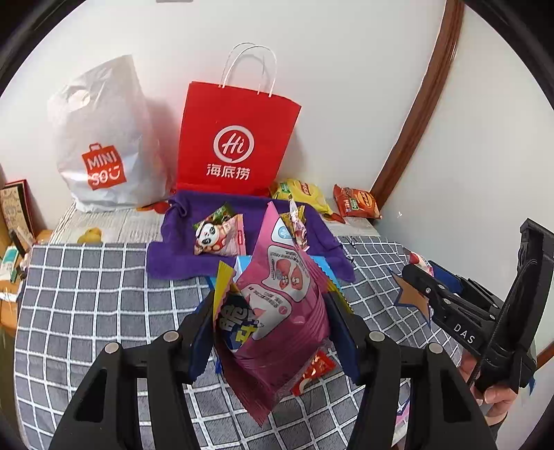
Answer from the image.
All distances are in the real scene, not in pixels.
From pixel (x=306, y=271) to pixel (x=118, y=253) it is 13.0 inches.
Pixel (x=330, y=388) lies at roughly 9.1 inches from the camera.
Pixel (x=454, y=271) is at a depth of 18.2 inches.
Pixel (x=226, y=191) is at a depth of 18.5 inches.
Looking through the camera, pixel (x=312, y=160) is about 23.7 inches away.
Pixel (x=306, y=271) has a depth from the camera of 4.1 inches.
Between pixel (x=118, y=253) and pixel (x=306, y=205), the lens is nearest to pixel (x=118, y=253).
